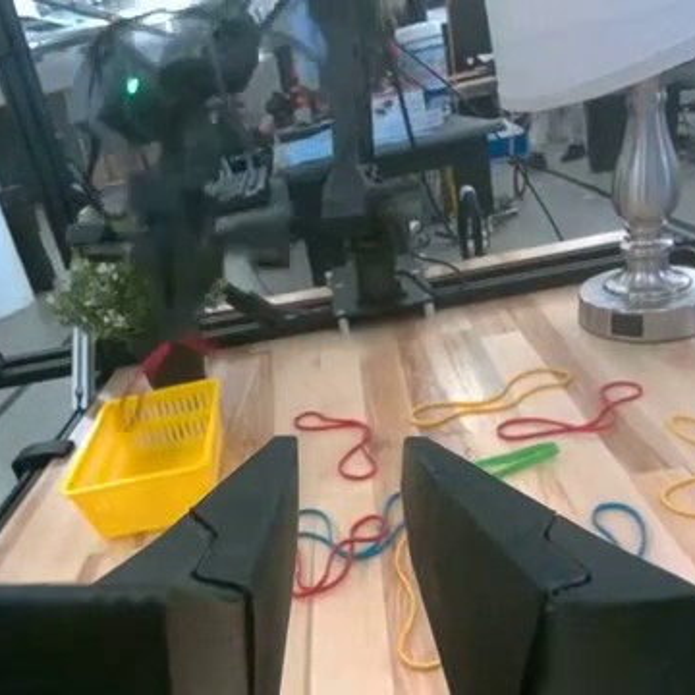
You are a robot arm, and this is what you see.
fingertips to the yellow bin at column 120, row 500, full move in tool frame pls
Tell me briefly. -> 14 centimetres left, 21 centimetres down and 29 centimetres forward, gripper frame.
